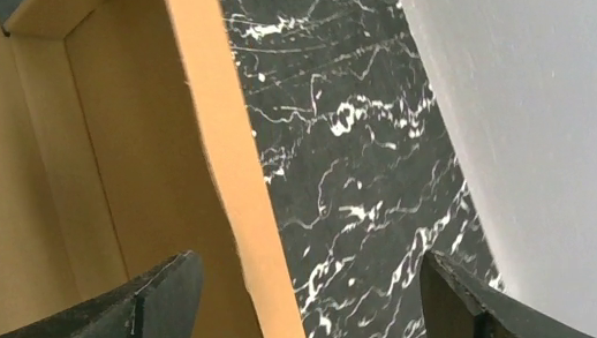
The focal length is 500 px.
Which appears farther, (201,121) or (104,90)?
(104,90)

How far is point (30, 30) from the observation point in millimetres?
283

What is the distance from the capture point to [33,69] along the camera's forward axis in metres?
0.287

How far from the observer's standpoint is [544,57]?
1.736 feet

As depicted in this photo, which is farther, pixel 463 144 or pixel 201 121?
pixel 463 144

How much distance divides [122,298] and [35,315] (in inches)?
7.61

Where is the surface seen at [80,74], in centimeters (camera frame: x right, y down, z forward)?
(-12.2, -5.2, 29.3)

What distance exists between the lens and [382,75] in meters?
0.525

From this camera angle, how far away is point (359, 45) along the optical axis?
506mm

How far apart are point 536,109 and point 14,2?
0.499 meters

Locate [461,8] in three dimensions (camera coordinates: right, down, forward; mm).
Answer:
(185, -180, 564)

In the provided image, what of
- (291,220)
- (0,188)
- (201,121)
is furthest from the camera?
(291,220)

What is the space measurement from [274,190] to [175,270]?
267 mm

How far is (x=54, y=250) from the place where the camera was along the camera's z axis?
0.898 ft

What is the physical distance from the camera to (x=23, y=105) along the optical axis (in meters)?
0.279

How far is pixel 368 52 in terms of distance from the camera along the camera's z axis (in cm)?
51.5

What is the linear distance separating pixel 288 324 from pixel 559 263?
525 millimetres

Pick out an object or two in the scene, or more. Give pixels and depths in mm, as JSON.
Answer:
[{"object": "table", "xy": [350, 187], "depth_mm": 455}]
